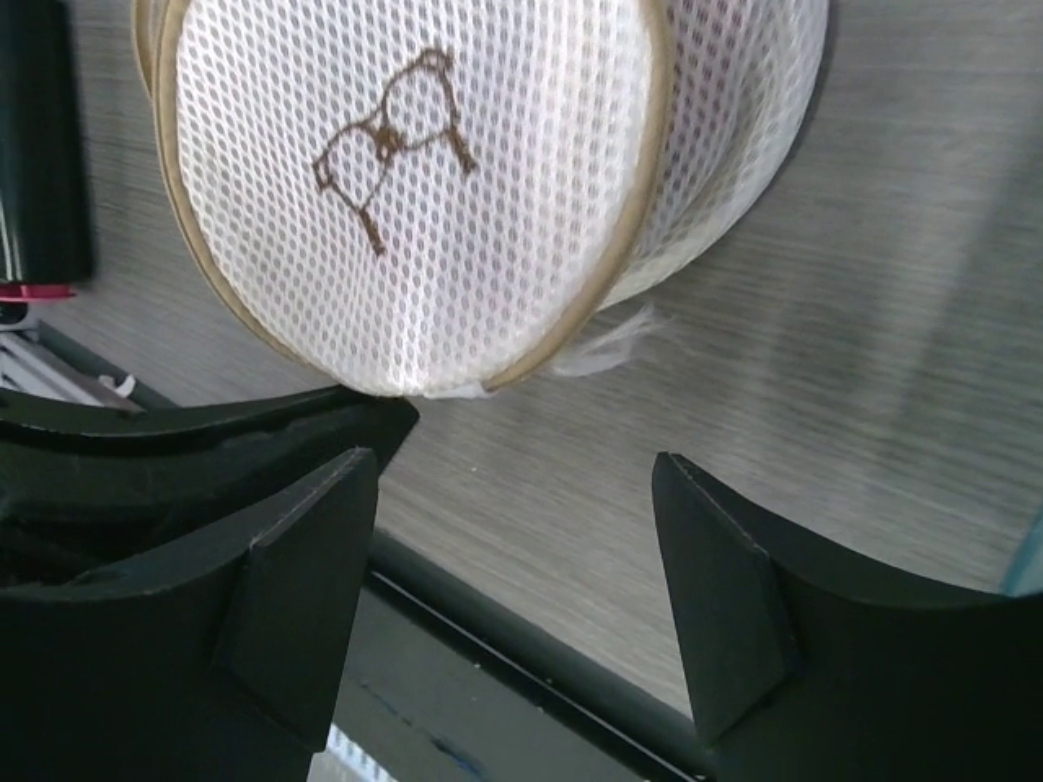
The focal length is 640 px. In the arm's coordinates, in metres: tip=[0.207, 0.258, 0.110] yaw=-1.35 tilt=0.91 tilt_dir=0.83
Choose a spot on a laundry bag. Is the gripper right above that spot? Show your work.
Laundry bag: pixel (414, 186)
Where the gripper would land: (679, 405)
Offset right in the picture ~ -0.040 m
Offset up in the picture ~ 0.067 m
Picture right, in the arm's axes = (cos(yaw), sin(yaw)) = (cos(-1.35), sin(-1.35)) = (0.219, -0.976)
Picture up, in the arm's axes = (-sin(yaw), cos(yaw)) = (0.976, 0.219)
Move = offset right * picture right + offset up * picture up = -0.040 * (0.219, -0.976) + 0.067 * (0.976, 0.219) = (0.057, 0.054) m
Target = tip + move = (0.207, 0.258) + (0.057, 0.054) = (0.264, 0.312) m
Distance to move = sqrt(0.057**2 + 0.054**2) = 0.079 m
Lined up (within 0.02 m)? 0.079 >= 0.02, so no
